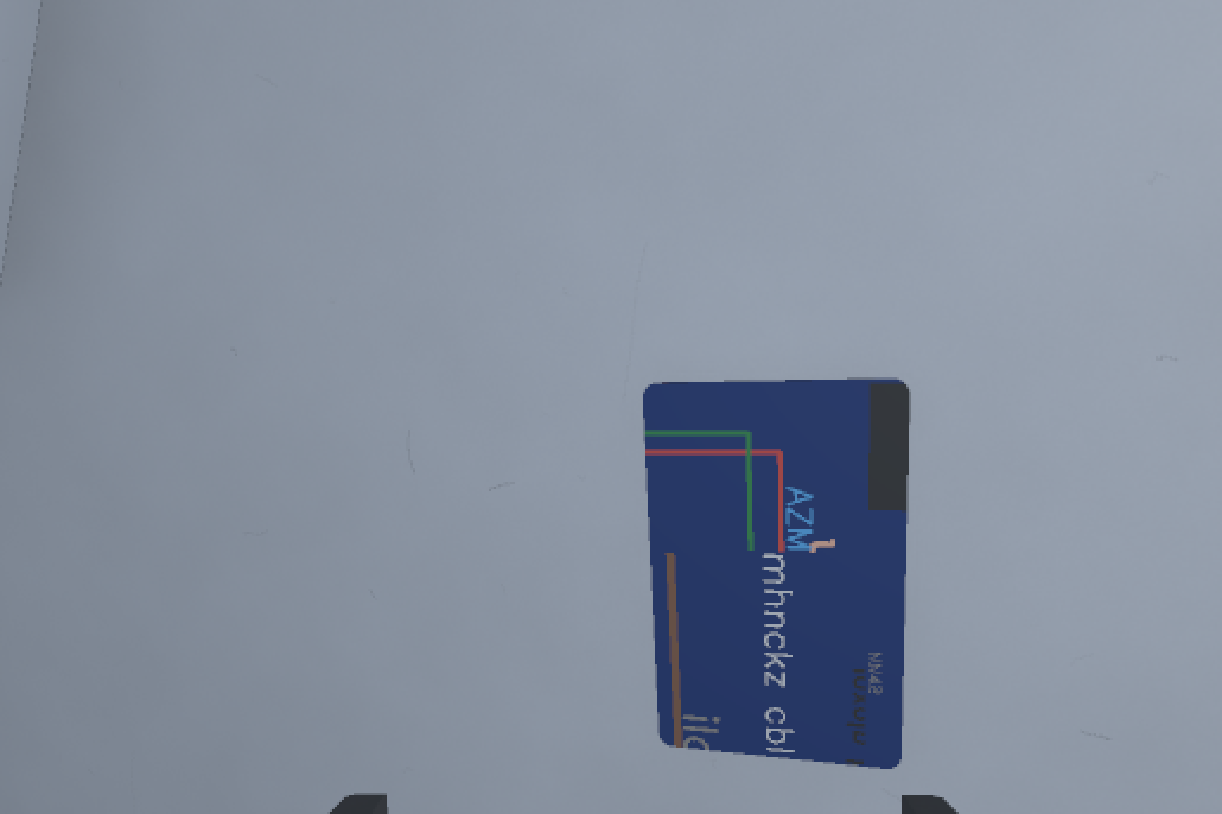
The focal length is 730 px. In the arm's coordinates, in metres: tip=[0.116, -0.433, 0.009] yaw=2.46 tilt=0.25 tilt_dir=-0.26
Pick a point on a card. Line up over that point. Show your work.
Card: at (779, 566)
Where the gripper would land: (715, 590)
Error right in the picture: about 0.014 m
Error up in the picture: about 0.007 m
Picture right, in the arm's axes = (cos(yaw), sin(yaw)) = (cos(2.46), sin(2.46)) = (-0.777, 0.630)
Picture up, in the arm's axes = (-sin(yaw), cos(yaw)) = (-0.630, -0.777)
Move = error right * picture right + error up * picture up = 0.014 * (-0.777, 0.630) + 0.007 * (-0.630, -0.777) = (-0.015, 0.003) m
Goal = tip + move = (0.116, -0.433) + (-0.015, 0.003) = (0.101, -0.430) m
Distance to move = sqrt((-0.015)^2 + 0.003^2) = 0.015 m
Lined up already (within 0.02 m)? 0.015 < 0.02, so yes
